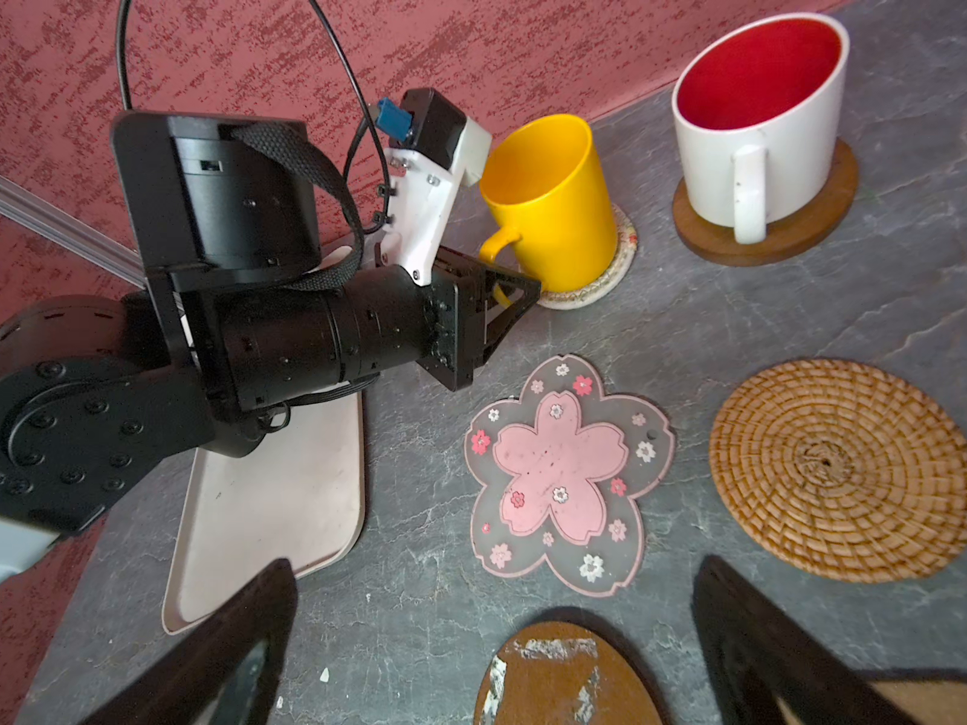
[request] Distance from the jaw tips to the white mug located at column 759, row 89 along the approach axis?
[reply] 244 mm forward.
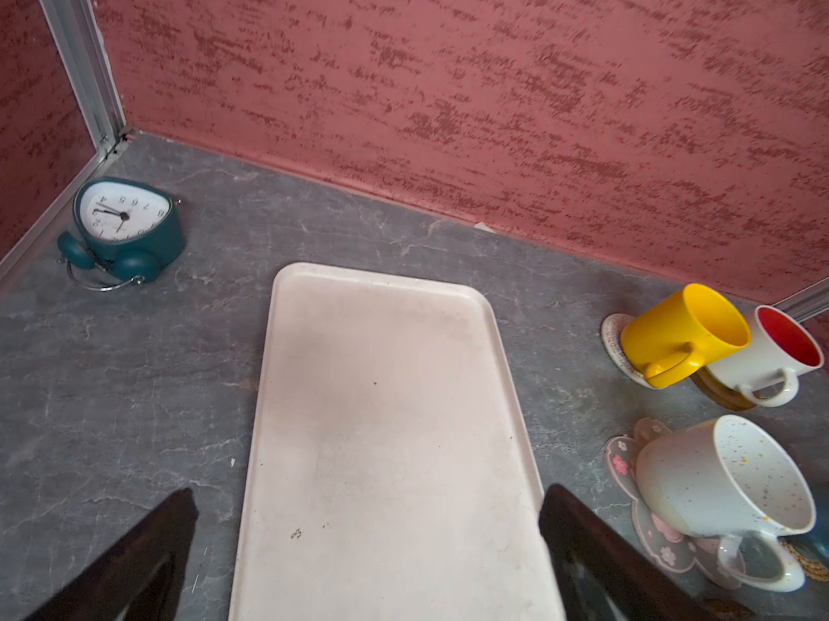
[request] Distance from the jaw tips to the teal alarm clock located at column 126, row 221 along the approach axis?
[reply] 276 mm forward.
